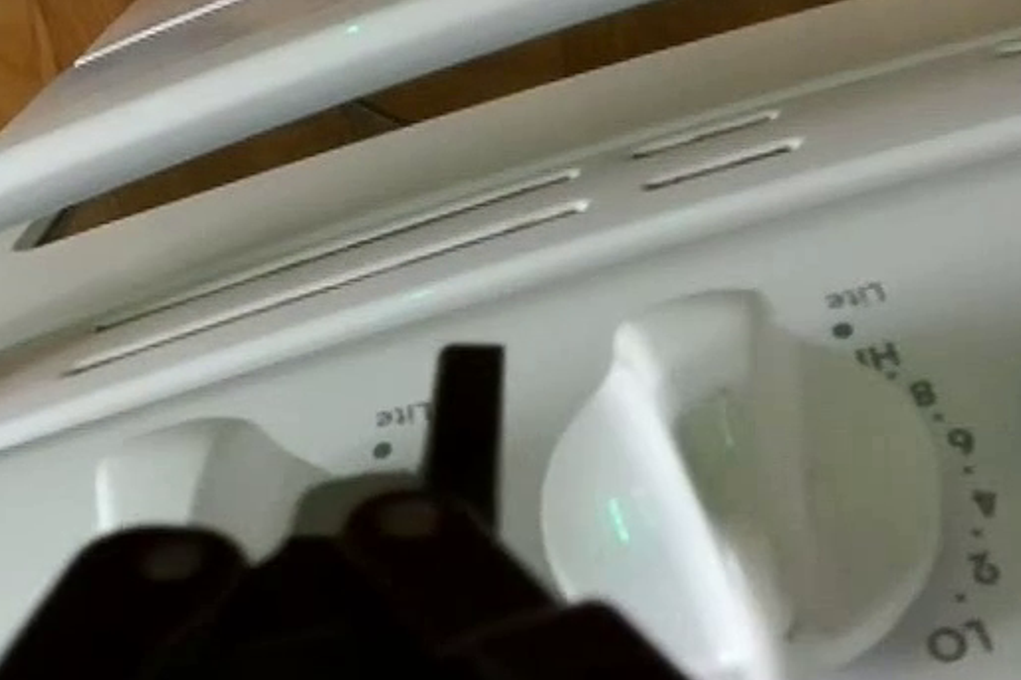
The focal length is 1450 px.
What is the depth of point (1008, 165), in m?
0.241
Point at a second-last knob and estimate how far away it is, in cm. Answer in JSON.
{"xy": [728, 500], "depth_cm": 17.0}
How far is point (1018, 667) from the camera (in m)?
0.174
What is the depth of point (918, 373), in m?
0.206
